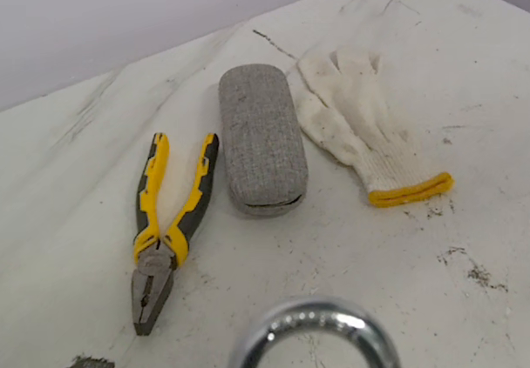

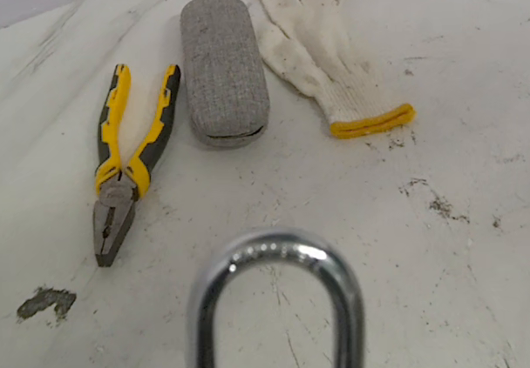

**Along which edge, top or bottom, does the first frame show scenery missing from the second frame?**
Top

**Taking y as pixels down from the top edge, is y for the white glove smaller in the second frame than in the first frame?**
Yes

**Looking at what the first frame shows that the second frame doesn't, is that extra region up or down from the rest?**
Up

